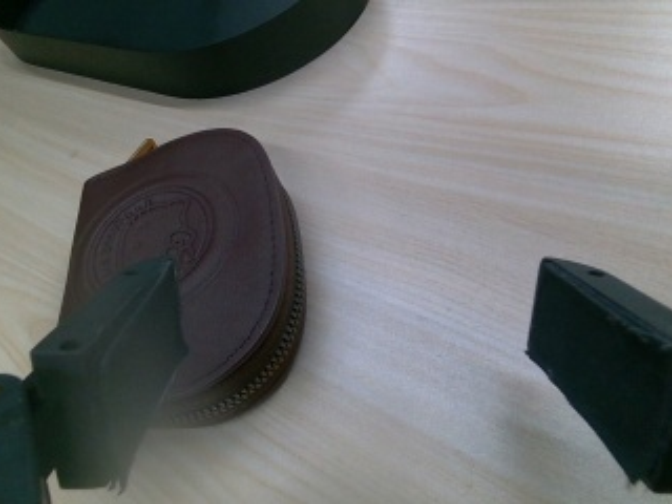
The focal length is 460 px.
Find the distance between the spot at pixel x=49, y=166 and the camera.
238 millimetres
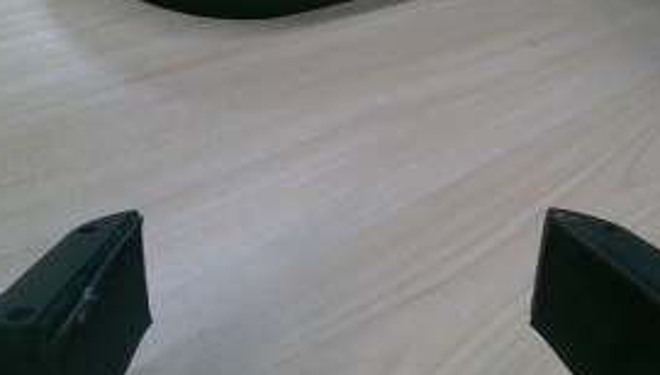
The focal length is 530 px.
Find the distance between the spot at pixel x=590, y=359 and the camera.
84 millimetres
